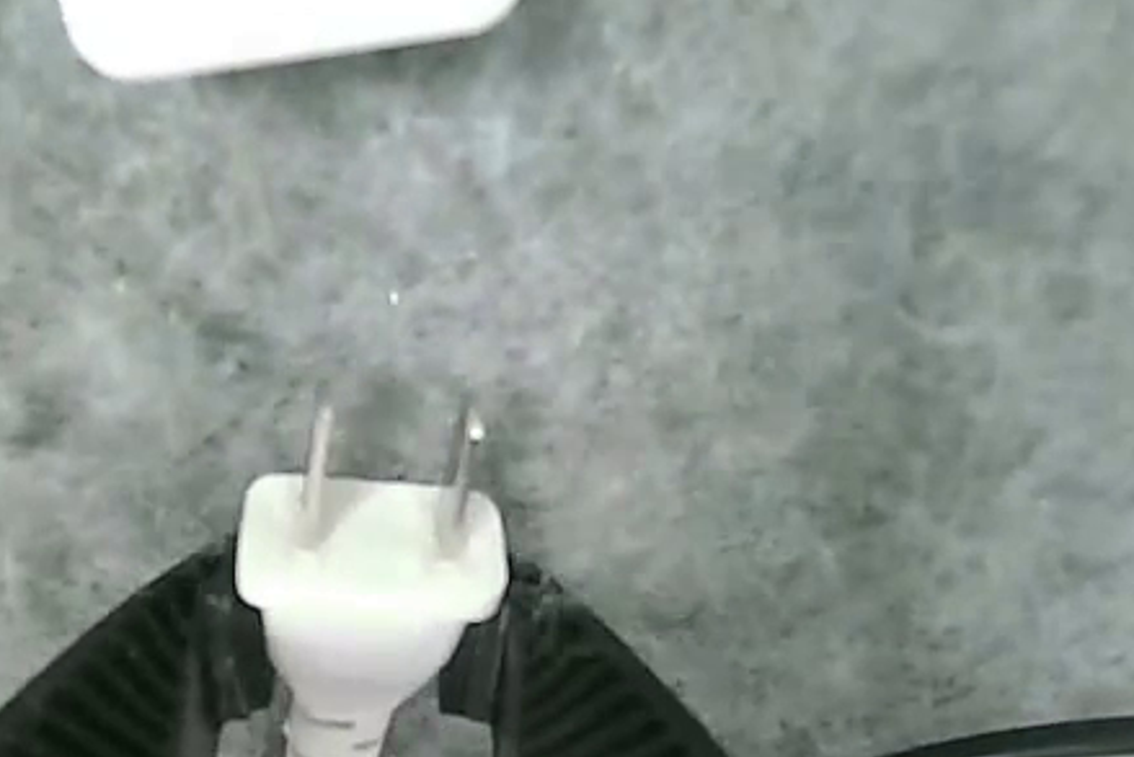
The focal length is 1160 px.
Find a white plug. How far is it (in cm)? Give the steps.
Position in the image: (365, 574)
Opposite edges: (265, 621), (508, 570)
Span in pixels = sqrt((508 - 265)^2 + (621 - 570)^2) = 248 px
Physical span: about 2.3 cm
Distance from the camera = focal length * physical span / span in pixels = 1160 * 2.3 / 248 = 10.8 cm
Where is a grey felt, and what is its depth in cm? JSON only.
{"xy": [807, 233], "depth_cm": 10.4}
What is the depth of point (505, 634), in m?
0.113
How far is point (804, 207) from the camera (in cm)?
10.3
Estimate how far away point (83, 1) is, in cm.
7.6
